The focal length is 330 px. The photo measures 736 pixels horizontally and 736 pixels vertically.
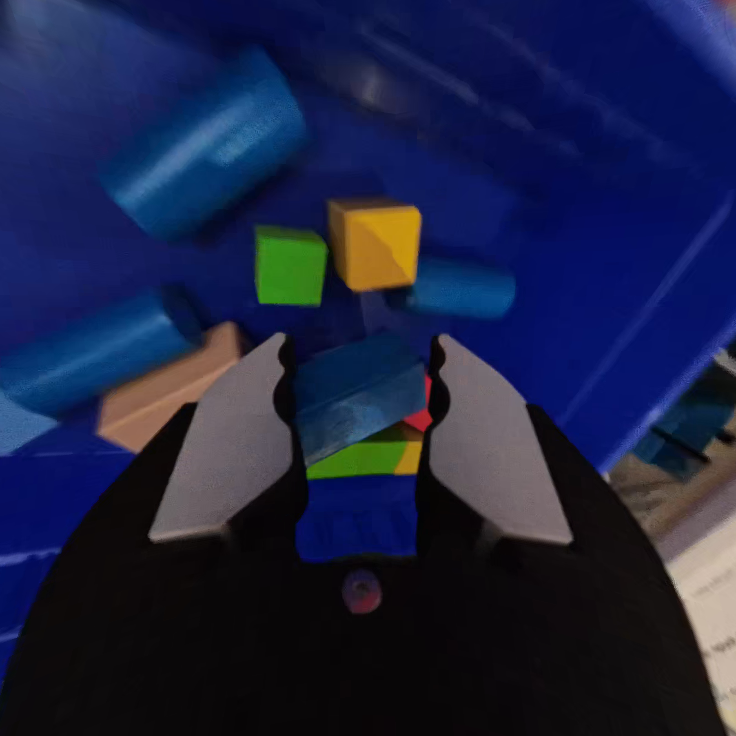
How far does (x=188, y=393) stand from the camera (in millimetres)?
132

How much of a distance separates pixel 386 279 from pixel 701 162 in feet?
0.321

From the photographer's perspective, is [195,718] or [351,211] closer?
[195,718]

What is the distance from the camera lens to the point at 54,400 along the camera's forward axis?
11.9cm

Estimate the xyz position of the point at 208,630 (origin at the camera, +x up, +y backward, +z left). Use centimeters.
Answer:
(-3.6, -4.5, 2.2)

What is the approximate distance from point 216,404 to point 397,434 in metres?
0.133

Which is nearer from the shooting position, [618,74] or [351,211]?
[618,74]

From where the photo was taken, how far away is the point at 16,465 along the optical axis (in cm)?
15.5

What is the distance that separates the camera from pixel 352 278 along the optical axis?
0.414ft

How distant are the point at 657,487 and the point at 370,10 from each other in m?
3.811

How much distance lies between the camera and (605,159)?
110mm

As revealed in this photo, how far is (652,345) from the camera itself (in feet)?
0.427

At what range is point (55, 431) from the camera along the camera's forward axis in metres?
0.157

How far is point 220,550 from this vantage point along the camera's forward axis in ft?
0.200

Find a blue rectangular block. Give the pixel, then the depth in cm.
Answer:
(355, 391), 13.0 cm

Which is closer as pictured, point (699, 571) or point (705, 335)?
point (705, 335)

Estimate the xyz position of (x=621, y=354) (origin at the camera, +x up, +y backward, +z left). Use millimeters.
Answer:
(6, -139, -106)

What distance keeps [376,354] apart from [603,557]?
102mm
